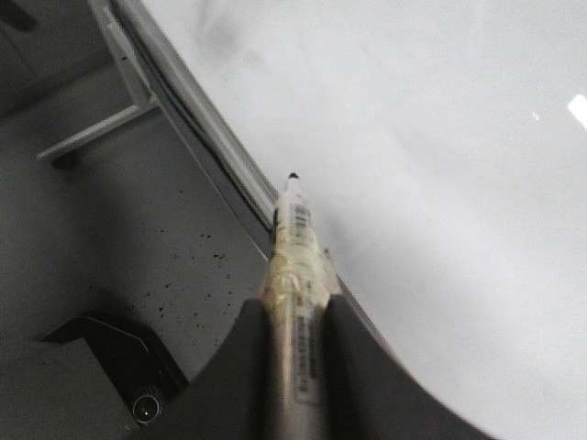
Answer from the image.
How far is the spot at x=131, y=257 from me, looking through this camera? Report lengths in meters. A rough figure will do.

Depth: 1.15 meters.

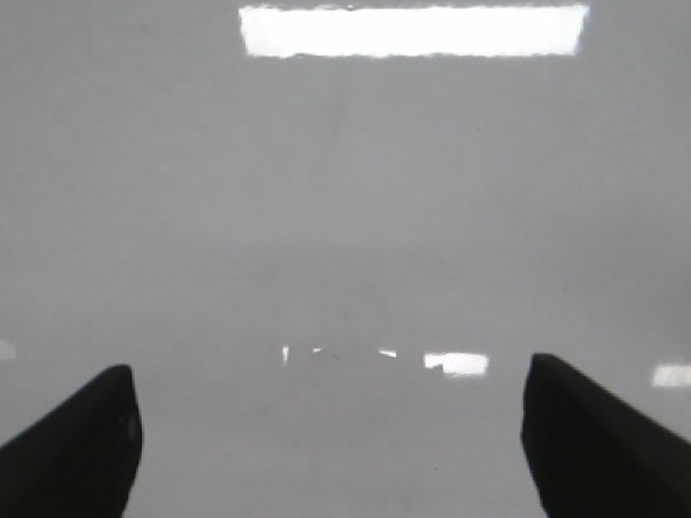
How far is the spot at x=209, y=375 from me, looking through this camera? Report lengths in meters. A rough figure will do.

Depth: 0.32 meters.

